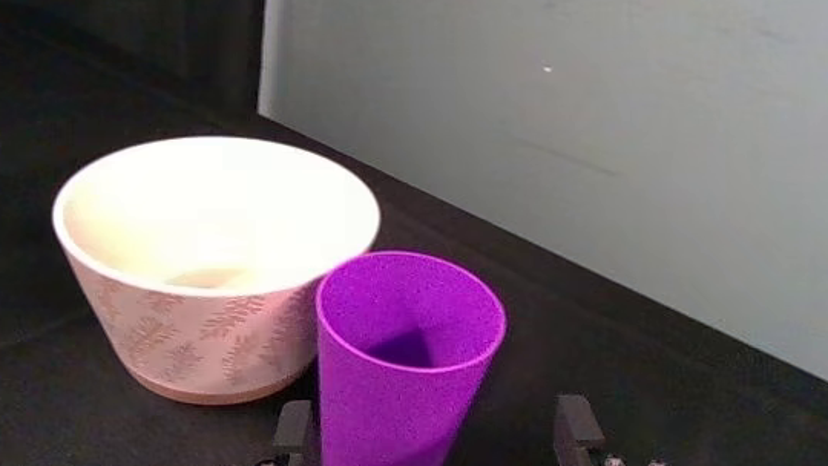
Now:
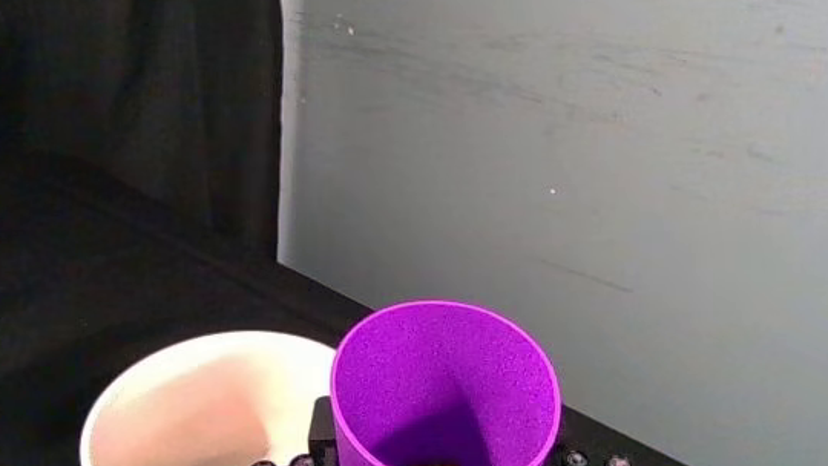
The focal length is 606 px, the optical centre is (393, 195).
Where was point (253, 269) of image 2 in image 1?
[232, 118]
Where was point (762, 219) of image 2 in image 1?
[760, 101]
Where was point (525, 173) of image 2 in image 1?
[520, 50]
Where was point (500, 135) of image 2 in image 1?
[498, 8]
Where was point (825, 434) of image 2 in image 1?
[791, 317]
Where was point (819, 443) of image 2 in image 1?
[784, 325]
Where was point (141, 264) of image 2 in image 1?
[116, 104]
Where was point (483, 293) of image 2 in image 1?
[467, 177]
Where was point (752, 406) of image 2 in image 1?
[724, 291]
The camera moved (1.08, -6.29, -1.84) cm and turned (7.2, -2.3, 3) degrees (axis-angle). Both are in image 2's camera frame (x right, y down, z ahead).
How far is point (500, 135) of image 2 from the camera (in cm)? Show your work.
Match in image 1: (498, 8)
Lens distortion: small
Corrected for the turn = (498, 8) rotated by (-7.2, 2.3, -3) degrees = (512, 82)
Disparity in y = 82 - 135 = -53 px
Pixels from centre = 82 - 195 = -113 px
Depth = (focal length * move down - pixels from centre * move ahead) / disparity = (606 * (-6.29) - (-113) * (-1.84)) / (-53) = (-3811.74 - 207.92) / (-53) = -4019.66 / (-53) = 75.8 cm
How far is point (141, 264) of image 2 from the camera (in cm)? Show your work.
Match in image 1: (116, 104)
Lens distortion: small
Corrected for the turn = (116, 104) rotated by (-7.2, 2.3, -3) degrees = (145, 195)
Disparity in y = 195 - 264 = -69 px
Pixels from centre = 195 - 195 = 0 px
Depth = (focal length * move down - pixels from centre * move ahead) / disparity = (606 * (-6.29) - 0 * (-1.84)) / (-69) = (-3811.74 - 0) / (-69) = -3811.74 / (-69) = 55.2 cm
